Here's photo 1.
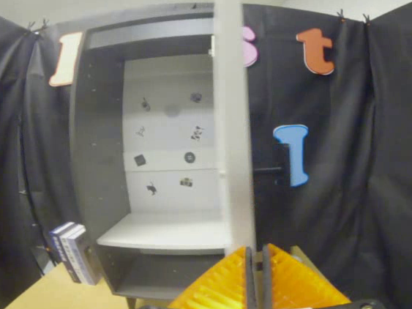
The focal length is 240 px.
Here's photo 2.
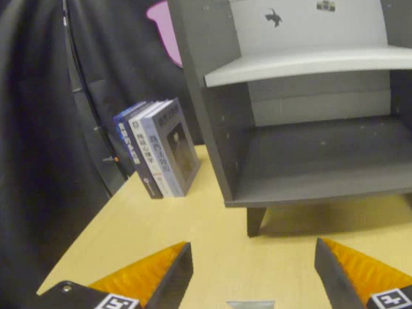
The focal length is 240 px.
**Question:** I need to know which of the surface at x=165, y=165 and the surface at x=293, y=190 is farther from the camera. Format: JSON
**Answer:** {"value": "surface at x=165, y=165"}

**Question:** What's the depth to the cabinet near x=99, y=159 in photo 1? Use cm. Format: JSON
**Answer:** {"value_cm": 62.7}

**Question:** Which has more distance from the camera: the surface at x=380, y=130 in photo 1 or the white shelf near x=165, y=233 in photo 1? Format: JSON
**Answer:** {"value": "surface at x=380, y=130 in photo 1"}

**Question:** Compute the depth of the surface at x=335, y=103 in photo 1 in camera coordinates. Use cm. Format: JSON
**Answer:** {"value_cm": 93.8}

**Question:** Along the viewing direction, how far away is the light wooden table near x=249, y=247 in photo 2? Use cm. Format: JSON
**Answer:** {"value_cm": 42.0}

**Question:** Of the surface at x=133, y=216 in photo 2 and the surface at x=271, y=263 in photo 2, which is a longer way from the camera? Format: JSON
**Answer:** {"value": "surface at x=133, y=216 in photo 2"}

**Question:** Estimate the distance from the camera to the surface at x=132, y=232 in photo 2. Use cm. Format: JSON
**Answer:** {"value_cm": 55.0}

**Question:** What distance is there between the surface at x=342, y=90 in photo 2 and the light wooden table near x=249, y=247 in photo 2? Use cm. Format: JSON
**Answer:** {"value_cm": 45.9}

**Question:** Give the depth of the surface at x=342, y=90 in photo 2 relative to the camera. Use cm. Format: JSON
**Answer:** {"value_cm": 48.8}

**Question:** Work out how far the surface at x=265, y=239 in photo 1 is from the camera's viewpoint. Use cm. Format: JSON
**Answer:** {"value_cm": 100.6}

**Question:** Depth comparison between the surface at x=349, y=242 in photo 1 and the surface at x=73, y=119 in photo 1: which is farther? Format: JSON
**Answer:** {"value": "surface at x=349, y=242 in photo 1"}

